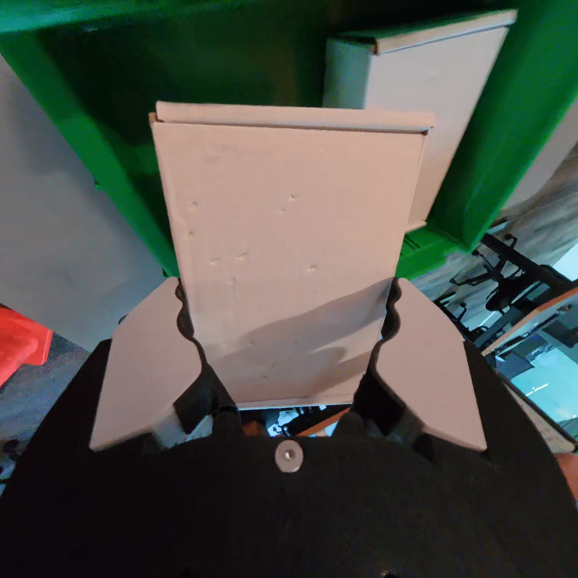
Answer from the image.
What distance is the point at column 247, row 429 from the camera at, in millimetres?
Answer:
1666 mm
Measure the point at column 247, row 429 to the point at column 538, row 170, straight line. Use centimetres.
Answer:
185.5 cm
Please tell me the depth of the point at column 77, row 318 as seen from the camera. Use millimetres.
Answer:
241 mm
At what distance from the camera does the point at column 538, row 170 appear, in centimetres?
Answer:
39.8 cm
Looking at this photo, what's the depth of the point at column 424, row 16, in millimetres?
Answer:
176 mm
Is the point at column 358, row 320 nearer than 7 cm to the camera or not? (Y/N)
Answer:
N
